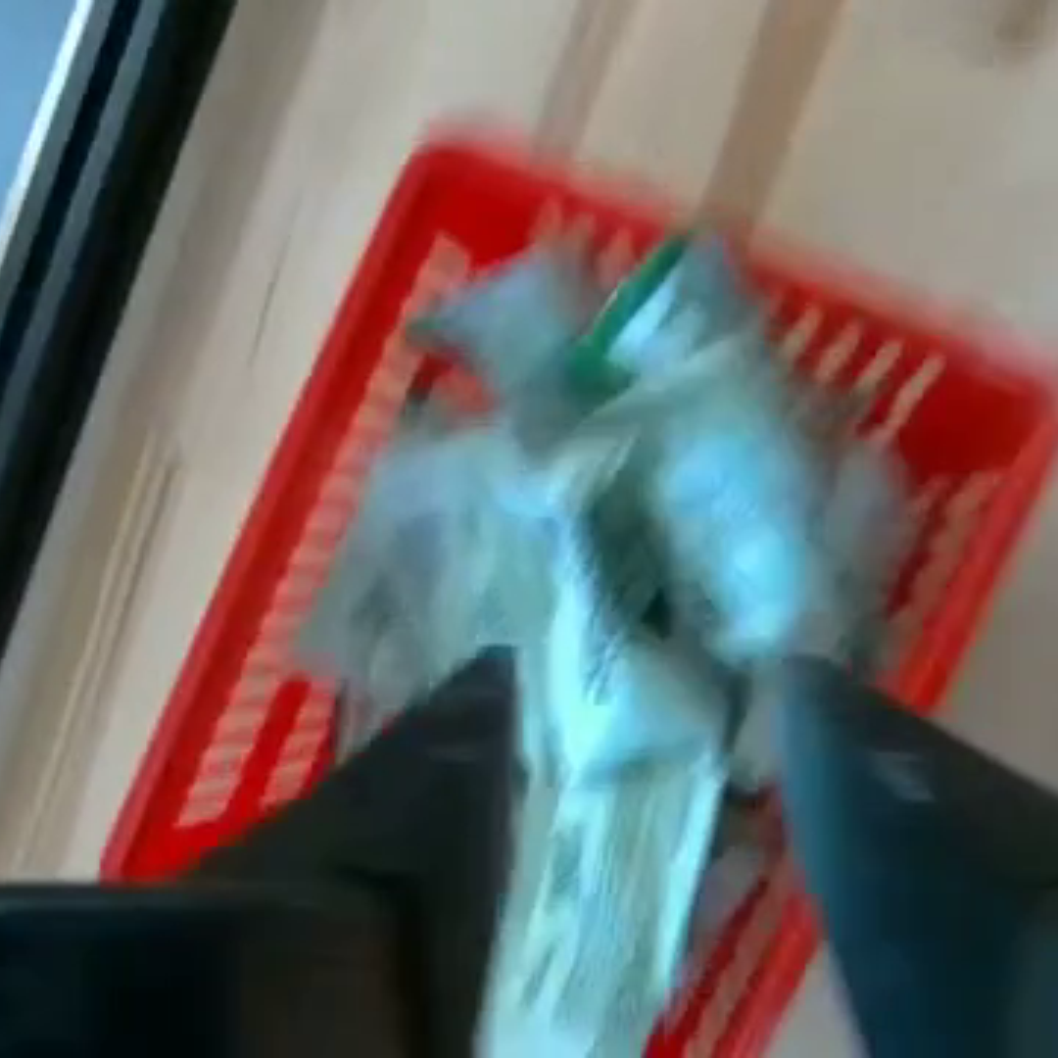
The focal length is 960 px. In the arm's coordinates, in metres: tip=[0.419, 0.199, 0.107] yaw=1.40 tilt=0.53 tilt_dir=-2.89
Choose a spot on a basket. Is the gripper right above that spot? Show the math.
Basket: at (307, 562)
Spot straight below the gripper: (703, 691)
Error right in the image ≈ -0.074 m
Error up in the image ≈ 0.023 m
Image right, in the arm's axes = (cos(yaw), sin(yaw)) = (cos(1.40), sin(1.40)) = (0.170, 0.985)
Image up, in the arm's axes = (-sin(yaw), cos(yaw)) = (-0.985, 0.170)
Move = error right × image right + error up × image up = -0.074 × (0.170, 0.985) + 0.023 × (-0.985, 0.170) = (-0.035, -0.069) m
New position = tip + move = (0.419, 0.199) + (-0.035, -0.069) = (0.384, 0.130) m
Distance to move = √((-0.035)² + (-0.069)²) = 0.077 m
Lined up (within 0.02 m)? 0.077 ≥ 0.02, so no
